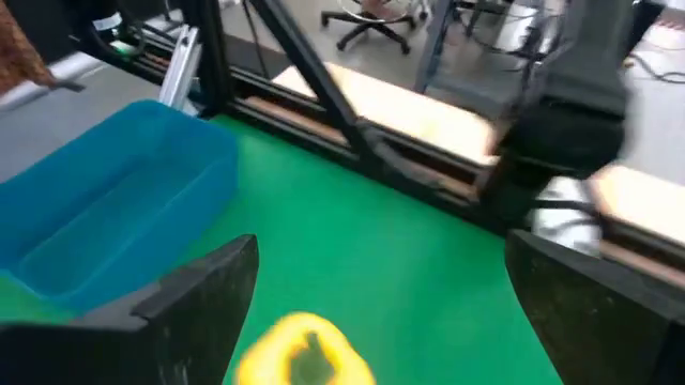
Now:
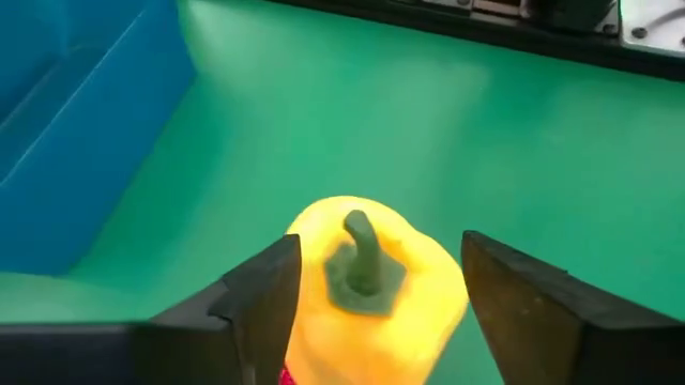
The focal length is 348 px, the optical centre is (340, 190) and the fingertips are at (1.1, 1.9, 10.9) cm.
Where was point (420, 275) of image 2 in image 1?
[343, 377]
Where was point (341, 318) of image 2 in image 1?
out of view
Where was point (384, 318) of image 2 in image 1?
out of view
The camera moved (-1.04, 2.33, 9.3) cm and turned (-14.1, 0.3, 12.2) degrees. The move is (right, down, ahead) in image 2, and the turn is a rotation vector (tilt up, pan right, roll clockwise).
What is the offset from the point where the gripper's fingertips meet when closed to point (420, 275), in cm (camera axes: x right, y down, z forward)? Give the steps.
Same point in image 1: (343, 377)
Lens distortion: small
Corrected for the turn = (343, 377) rotated by (14.1, -0.3, -12.2) degrees = (368, 274)
Shift in x = 368 − 420 = -52 px
Pixels from centre = 368 − 340 = 28 px
Depth = (focal length × move right − pixels from centre × move ahead) ÷ shift = (348 × (-1.04) − 28 × 9.3) ÷ (-52) = (-361.92 − 260.4) ÷ (-52) = -622.32 ÷ (-52) = 12.0 cm
Right of the camera = (x − centre x) × depth ÷ focal length = (420 − 340) × 12.0 ÷ 348 = 2.8 cm
Down from the camera = (y − centre y) × depth ÷ focal length = (275 − 190) × 12.0 ÷ 348 = 2.9 cm
From the fingertips = (right, down, depth) − fingertips = (2.8, 2.9, 12.0) − (1.1, 1.9, 10.9) = (1.7, 1.0, 1.1) cm
Between the fingers? maybe
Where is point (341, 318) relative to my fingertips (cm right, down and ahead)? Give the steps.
Same point in image 1: out of view, so can't triangulate
Estimated depth ≈ 11.3 cm
Right of the camera = (x − centre x) × depth ÷ focal length = (341 − 340) × 11.3 ÷ 348 = 0.0 cm
Down from the camera = (y − centre y) × depth ÷ focal length = (318 − 190) × 11.3 ÷ 348 = 4.2 cm
From the fingertips = (right, down, depth) − fingertips = (0.0, 4.2, 11.3) − (1.1, 1.9, 10.9) = (-1.1, 2.3, 0.4) cm
Between the fingers? no
